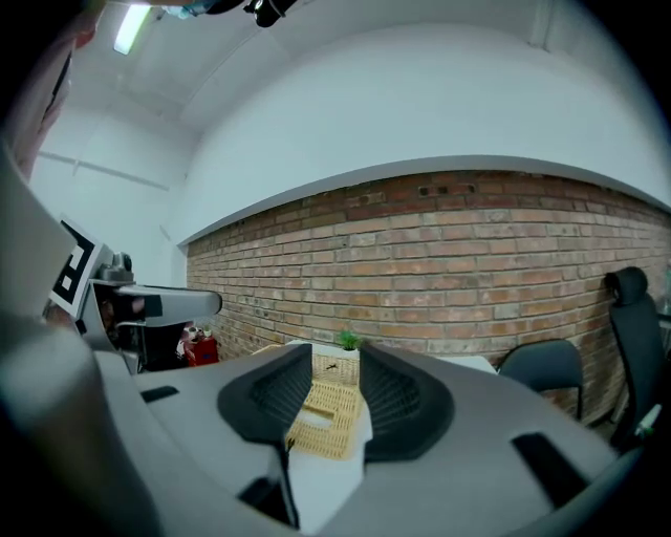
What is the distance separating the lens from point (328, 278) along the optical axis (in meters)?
0.679

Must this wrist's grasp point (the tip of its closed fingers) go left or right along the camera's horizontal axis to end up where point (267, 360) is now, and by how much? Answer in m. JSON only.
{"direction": "left", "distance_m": 0.031}

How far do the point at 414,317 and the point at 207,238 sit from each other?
1.705m

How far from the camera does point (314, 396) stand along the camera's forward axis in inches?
9.84

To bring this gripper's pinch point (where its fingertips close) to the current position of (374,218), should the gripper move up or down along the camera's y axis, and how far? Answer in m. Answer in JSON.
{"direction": "up", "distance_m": 0.247}

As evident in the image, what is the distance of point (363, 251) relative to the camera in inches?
24.55

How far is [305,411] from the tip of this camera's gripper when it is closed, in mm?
333

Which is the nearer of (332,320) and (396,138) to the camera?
(396,138)

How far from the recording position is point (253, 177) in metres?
0.747

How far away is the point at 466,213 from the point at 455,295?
30.0 cm

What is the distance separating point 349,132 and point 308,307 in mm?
774

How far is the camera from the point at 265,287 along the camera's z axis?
83.9 cm

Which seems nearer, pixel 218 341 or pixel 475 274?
pixel 475 274

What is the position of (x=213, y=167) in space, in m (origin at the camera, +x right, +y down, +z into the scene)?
(-1.069, -0.872, 1.044)

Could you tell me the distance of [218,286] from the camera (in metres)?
1.078

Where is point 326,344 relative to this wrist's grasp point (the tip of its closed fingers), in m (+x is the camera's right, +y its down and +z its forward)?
(-0.033, 0.293, 0.555)

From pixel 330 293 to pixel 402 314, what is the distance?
0.983ft

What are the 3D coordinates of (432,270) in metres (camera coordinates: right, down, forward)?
(0.344, 0.012, 0.511)

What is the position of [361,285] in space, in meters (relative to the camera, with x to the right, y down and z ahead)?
(0.101, 0.075, 0.617)

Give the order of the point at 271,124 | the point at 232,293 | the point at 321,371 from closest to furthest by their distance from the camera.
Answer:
the point at 321,371
the point at 271,124
the point at 232,293

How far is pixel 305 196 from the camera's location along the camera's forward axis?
702mm

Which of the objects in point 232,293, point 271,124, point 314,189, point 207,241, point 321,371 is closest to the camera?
point 321,371

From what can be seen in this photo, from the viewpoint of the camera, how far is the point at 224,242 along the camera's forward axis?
1.069 metres

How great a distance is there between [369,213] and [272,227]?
0.547 m

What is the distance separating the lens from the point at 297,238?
30.14 inches
